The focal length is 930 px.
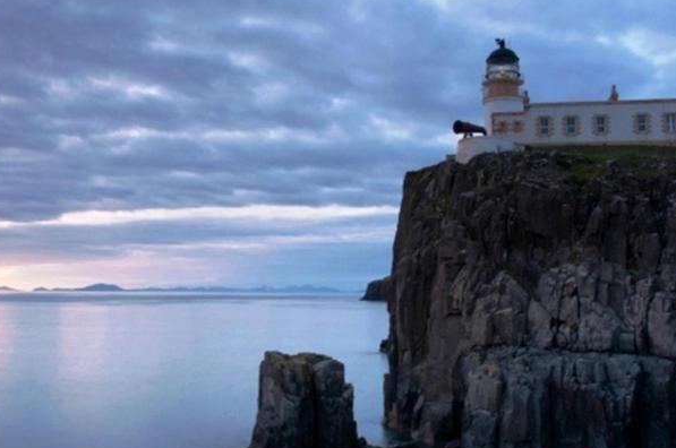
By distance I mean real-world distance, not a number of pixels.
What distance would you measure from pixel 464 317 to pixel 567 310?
659cm

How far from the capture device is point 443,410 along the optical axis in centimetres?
5459

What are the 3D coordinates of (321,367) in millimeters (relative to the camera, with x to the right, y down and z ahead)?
(-852, 7201, 46845)

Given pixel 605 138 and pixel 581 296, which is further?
pixel 605 138

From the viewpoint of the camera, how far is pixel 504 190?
56748mm

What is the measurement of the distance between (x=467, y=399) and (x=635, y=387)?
8539 mm

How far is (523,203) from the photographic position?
55.2 metres

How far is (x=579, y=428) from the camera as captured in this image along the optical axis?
46729 mm

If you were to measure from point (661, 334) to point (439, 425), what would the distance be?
1371 cm

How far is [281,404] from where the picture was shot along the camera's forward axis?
45153 mm

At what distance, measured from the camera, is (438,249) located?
190 feet

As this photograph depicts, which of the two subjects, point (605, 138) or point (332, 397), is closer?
point (332, 397)

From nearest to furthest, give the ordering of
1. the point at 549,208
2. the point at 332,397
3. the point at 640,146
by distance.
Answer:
the point at 332,397 < the point at 549,208 < the point at 640,146

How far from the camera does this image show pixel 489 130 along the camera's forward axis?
7497cm

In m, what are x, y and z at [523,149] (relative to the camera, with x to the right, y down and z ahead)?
(13.29, -5.30, 66.72)

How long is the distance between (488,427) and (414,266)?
15.2 m

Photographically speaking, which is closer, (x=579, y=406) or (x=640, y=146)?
(x=579, y=406)

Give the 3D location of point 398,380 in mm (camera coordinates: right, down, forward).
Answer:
(3984, 10409, 61862)

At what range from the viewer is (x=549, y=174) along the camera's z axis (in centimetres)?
5704

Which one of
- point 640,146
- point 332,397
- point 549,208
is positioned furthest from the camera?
point 640,146

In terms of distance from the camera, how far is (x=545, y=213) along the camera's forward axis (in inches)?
2143

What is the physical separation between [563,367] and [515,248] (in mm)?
9123

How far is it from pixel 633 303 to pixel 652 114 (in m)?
27.6
